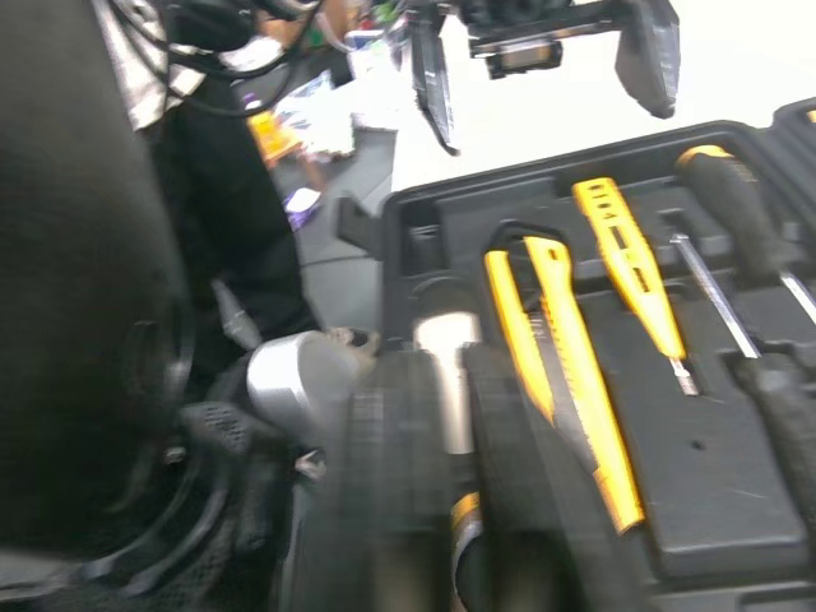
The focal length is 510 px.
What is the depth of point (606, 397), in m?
0.173
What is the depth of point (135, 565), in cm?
22.3
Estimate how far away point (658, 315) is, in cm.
18.8
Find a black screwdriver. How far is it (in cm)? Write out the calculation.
Position in the image: (772, 379)
Edge pixels: (742, 385), (792, 360)
Span in the image = √((792 - 742)² + (385 - 360)²) = 56 px
Physical span ≈ 1.8 cm
Distance = focal length · physical span / span in the image = 510 · 1.8 / 56 = 16.4 cm
